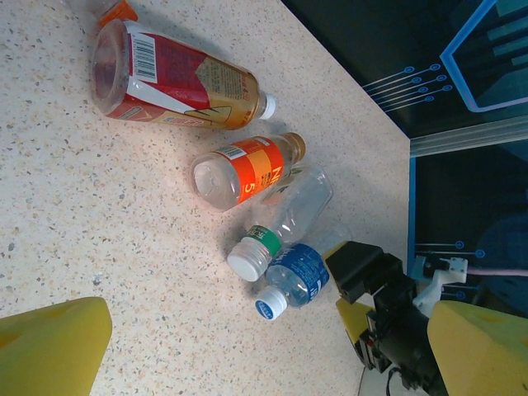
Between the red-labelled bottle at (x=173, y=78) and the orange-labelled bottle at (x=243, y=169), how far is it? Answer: A straight line from the orange-labelled bottle at (x=243, y=169) to the red-labelled bottle at (x=173, y=78) would be 0.097 meters long.
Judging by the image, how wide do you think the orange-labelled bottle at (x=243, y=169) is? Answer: To fit around the orange-labelled bottle at (x=243, y=169), the fingers should spread 0.055 meters.
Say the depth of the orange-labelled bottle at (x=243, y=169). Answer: The orange-labelled bottle at (x=243, y=169) sits 0.298 meters from the camera.
